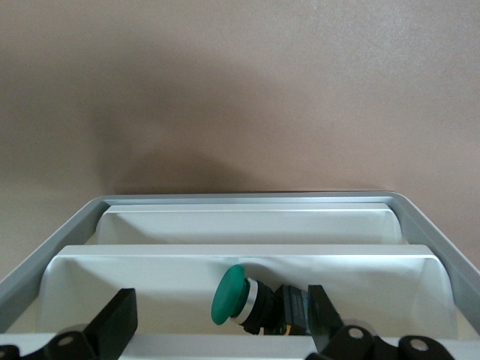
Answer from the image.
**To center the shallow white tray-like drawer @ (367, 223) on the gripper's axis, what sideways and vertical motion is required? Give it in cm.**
right by 11.6cm, up by 2.2cm

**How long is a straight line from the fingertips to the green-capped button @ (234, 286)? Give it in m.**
around 0.013m

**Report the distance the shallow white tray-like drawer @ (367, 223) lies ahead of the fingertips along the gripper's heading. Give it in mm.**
around 83mm

